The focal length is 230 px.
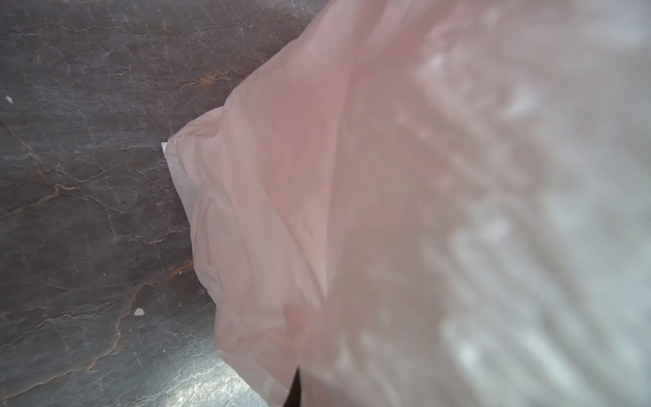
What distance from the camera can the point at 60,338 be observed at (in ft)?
0.536

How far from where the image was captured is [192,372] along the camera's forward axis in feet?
0.629

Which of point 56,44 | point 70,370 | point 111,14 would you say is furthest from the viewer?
point 111,14

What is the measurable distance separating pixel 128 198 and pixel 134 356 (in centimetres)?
11.9

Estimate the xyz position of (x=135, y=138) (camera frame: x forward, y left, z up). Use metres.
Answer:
(0.207, 0.170, 0.053)

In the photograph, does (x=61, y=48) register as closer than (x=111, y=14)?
Yes

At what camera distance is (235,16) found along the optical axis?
0.274 meters

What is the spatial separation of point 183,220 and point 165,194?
2.7 centimetres

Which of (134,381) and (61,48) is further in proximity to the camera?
(61,48)

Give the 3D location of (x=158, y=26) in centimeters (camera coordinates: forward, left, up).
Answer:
(23.4, 16.9, 16.9)

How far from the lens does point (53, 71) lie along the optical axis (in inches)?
7.52

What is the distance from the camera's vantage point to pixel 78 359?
0.542 ft

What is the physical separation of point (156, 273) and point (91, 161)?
10.3 cm

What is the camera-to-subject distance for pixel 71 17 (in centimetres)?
20.3

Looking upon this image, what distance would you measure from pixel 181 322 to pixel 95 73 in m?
0.220

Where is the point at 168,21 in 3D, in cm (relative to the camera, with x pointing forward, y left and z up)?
(23.9, 16.2, 17.7)

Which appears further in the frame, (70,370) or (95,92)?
(95,92)

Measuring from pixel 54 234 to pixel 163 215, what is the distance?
0.070 metres

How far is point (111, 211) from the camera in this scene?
0.621ft

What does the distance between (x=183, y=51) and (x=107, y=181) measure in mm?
145

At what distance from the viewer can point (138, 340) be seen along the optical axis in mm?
181

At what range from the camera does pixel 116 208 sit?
0.628ft

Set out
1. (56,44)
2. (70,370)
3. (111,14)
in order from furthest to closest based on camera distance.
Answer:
1. (111,14)
2. (56,44)
3. (70,370)
